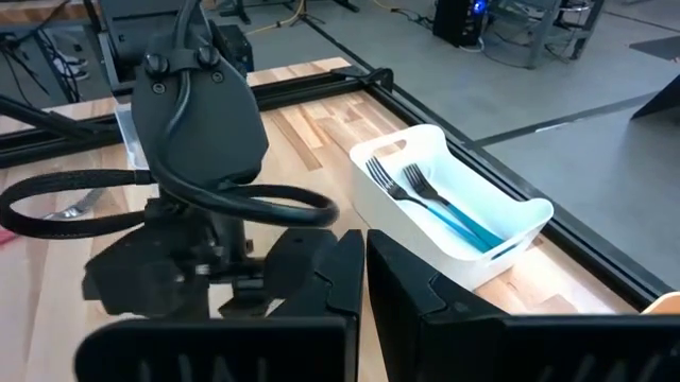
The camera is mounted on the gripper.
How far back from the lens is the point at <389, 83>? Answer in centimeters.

approx. 72.3 centimeters

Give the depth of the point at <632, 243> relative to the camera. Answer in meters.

approx. 1.493 meters

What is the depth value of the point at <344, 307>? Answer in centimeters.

approx. 6.1 centimeters

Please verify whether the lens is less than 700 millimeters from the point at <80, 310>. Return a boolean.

true

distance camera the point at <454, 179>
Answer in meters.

approx. 0.451 meters

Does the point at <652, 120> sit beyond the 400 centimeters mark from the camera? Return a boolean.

false

